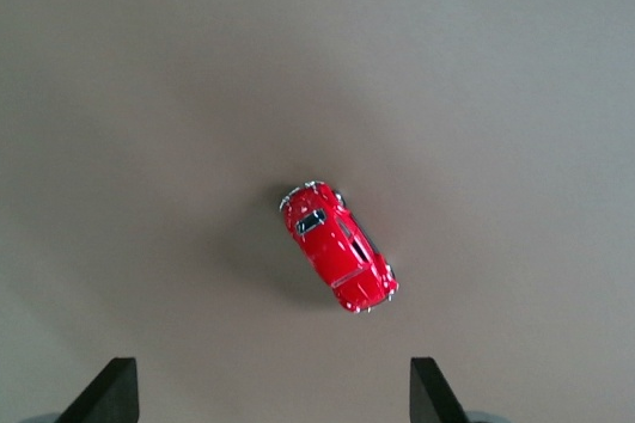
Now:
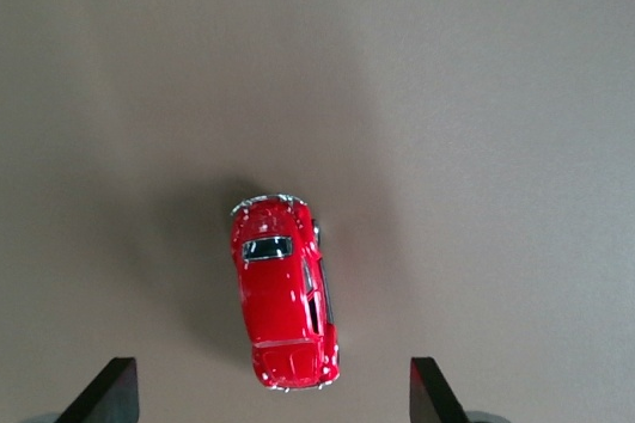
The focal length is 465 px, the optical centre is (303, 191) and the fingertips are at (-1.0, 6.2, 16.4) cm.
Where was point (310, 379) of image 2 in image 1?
[379, 295]
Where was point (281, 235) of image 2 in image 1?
[316, 209]
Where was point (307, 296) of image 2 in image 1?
[349, 241]
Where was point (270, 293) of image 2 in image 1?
[326, 250]
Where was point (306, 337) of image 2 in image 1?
[361, 267]
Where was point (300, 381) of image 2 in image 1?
[374, 300]
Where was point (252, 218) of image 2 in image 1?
[294, 206]
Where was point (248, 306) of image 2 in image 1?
[316, 265]
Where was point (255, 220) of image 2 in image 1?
[296, 207]
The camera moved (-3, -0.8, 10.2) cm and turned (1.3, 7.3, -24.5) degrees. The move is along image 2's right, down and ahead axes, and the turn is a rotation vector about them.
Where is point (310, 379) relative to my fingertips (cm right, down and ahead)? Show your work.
Match in image 1: (379, 295)
Lens distortion: small
Corrected for the turn = (379, 295) rotated by (-1.3, -7.3, 24.5) degrees = (269, 315)
Parallax in y = 315 − 379 = -64 px
Pixels from centre = 315 − 191 = 124 px
Depth = (focal length × move down − pixels from centre × move ahead) ÷ parallax = (465 × (-0.8) − 124 × 10.2) ÷ (-64) = (-372 − 1264.8) ÷ (-64) = -1636.8 ÷ (-64) = 25.6 cm
Right of the camera = (x − centre x) × depth ÷ focal length = (310 − 303) × 25.6 ÷ 465 = 0.4 cm
Down from the camera = (y − centre y) × depth ÷ focal length = (379 − 191) × 25.6 ÷ 465 = 10.4 cm
Offset = (right, down, depth) − fingertips = (0.4, 10.4, 25.6) − (-1.0, 6.2, 16.4) = (1.4, 4.2, 9.2) cm
Between the fingers? no
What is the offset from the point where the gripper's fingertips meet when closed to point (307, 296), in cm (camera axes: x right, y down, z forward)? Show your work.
Match in image 1: (349, 241)
Lens distortion: small
Corrected for the turn = (349, 241) rotated by (-1.3, -7.3, 24.5) degrees = (264, 253)
Parallax in x = 264 − 307 = -43 px
Pixels from centre = 264 − 303 = -39 px
Depth = (focal length × move right − pixels from centre × move ahead) ÷ parallax = (465 × (-3) − (-39) × 10.2) ÷ (-43) = (-1395 − (-397.8)) ÷ (-43) = -997.2 ÷ (-43) = 23.2 cm
Right of the camera = (x − centre x) × depth ÷ focal length = (307 − 303) × 23.2 ÷ 465 = 0.2 cm
Down from the camera = (y − centre y) × depth ÷ focal length = (296 − 191) × 23.2 ÷ 465 = 5.2 cm
Offset = (right, down, depth) − fingertips = (0.2, 5.2, 23.2) − (-1.0, 6.2, 16.4) = (1.2, -1.0, 6.8) cm
Between the fingers? no
